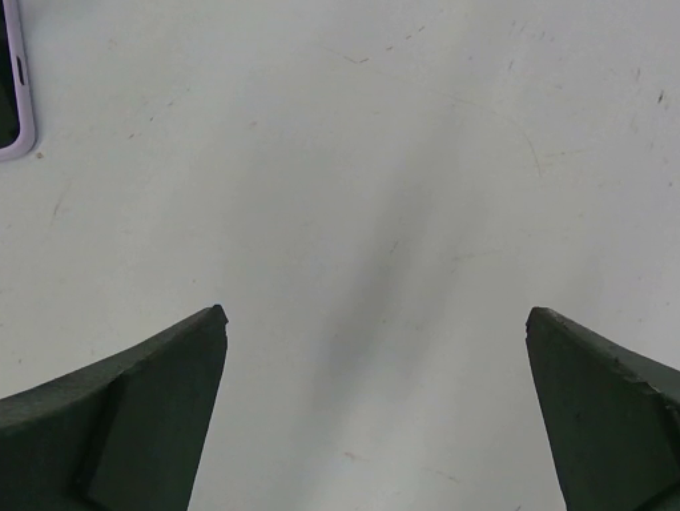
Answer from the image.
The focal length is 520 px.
[request] The spot at (230, 382) is how far from the camera (cm)? Roughly is fine. Use a full sentence.
[reply] The spot at (230, 382) appears at a camera distance of 31 cm.
[request] What depth would a depth sensor at the camera report for the spot at (538, 433) (cm)? Roughly is fine. Use a full sentence.
[reply] In camera coordinates, the spot at (538, 433) has a depth of 30 cm.
[request] Which has the larger distance to the camera, the spot at (11, 474) or the spot at (296, 111)? Use a full sentence.
[reply] When the spot at (11, 474) and the spot at (296, 111) are compared by camera distance, the farther is the spot at (296, 111).
[request] how far away is the spot at (119, 188) from the camera in this shot
I need it in cm. Roughly is fine. Use a full sentence.
[reply] Looking through the camera, the spot at (119, 188) is about 33 cm away.
[request] Could you work out the distance between the spot at (119, 188) and the spot at (11, 474) (cm)? Roughly is fine. Use a full sentence.
[reply] A string stretched from the spot at (119, 188) to the spot at (11, 474) would measure 29 cm.
